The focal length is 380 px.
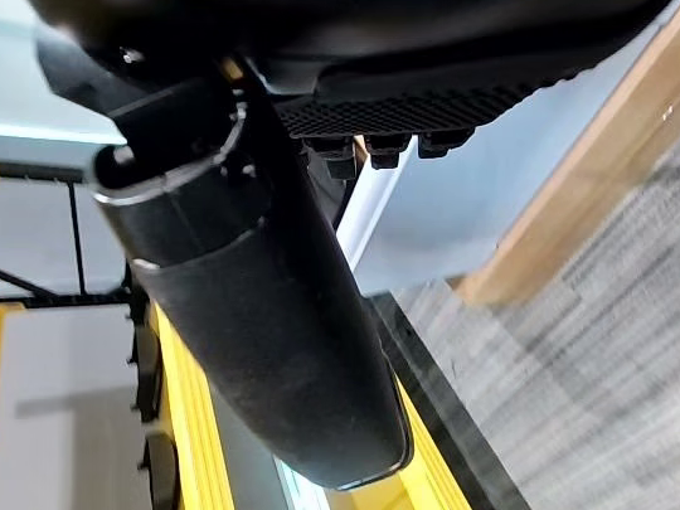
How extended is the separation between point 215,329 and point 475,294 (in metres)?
0.611

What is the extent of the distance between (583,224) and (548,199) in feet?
0.438

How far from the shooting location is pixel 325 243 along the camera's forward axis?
68 mm

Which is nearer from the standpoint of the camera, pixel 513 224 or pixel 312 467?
pixel 312 467

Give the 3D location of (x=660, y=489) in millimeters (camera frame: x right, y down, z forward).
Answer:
(491, 359, 553)

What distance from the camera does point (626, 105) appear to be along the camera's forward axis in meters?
0.455

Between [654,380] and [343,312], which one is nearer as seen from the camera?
[343,312]

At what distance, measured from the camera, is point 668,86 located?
0.461 metres

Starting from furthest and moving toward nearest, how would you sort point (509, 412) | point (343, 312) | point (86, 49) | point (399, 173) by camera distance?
1. point (509, 412)
2. point (399, 173)
3. point (343, 312)
4. point (86, 49)

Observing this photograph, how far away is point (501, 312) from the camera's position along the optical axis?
81.3 centimetres

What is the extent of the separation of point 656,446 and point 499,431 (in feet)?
0.974

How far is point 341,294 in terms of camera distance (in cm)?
7.1

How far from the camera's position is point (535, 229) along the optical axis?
55.9 centimetres

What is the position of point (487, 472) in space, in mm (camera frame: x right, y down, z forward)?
(331, 488, 828)

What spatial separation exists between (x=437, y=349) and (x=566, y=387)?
0.338 metres

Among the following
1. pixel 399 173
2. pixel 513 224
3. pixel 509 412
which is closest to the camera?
pixel 399 173

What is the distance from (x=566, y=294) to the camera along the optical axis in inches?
27.24

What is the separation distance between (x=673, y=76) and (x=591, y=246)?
28.1 centimetres

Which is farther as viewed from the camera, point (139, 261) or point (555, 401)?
point (555, 401)

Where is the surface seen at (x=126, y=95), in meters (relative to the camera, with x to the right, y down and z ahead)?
(-0.028, -0.021, 0.053)

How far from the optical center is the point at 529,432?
2.443 ft

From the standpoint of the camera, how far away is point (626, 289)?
606 mm

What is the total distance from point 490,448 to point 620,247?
50.6 cm
